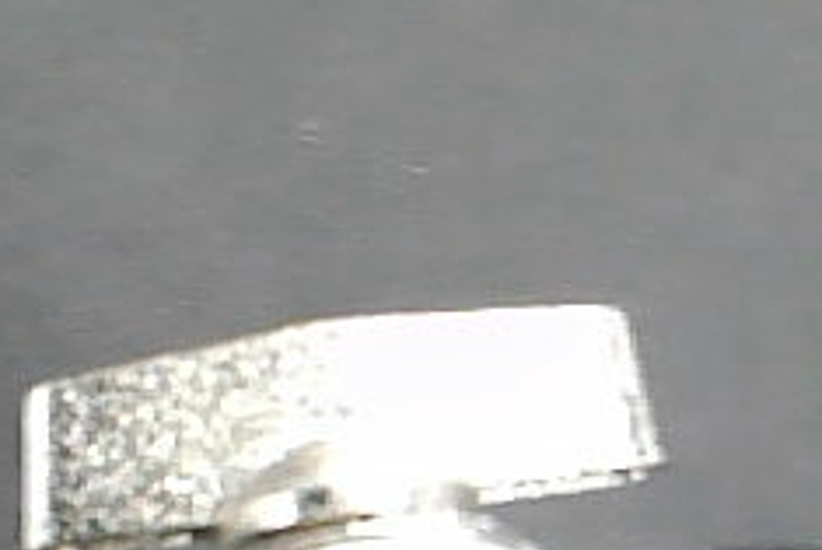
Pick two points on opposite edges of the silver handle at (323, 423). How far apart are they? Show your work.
Real size ~ 5.2 cm
Edge pixels: (23, 464), (643, 381)
Size in the image = sqrt((643 - 23)**2 + (464 - 381)**2) = 626 px
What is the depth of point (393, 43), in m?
0.584
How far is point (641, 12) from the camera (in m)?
0.595
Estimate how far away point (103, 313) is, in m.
0.525
